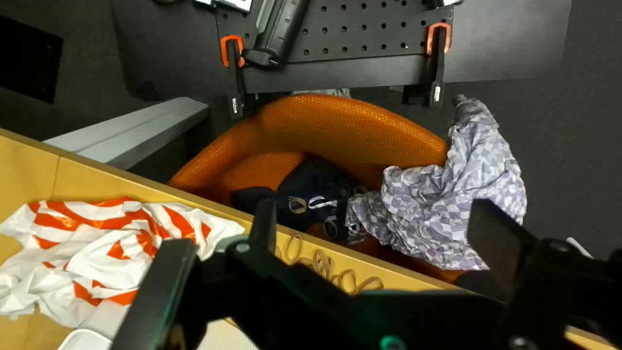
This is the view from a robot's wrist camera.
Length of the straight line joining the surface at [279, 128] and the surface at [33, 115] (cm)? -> around 117.9 cm
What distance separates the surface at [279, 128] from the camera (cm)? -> around 59.6 cm
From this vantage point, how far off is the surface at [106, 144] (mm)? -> around 702 mm
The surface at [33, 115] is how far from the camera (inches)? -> around 50.7 in
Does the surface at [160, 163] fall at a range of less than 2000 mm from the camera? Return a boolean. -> true
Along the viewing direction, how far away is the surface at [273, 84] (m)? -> around 0.532 m
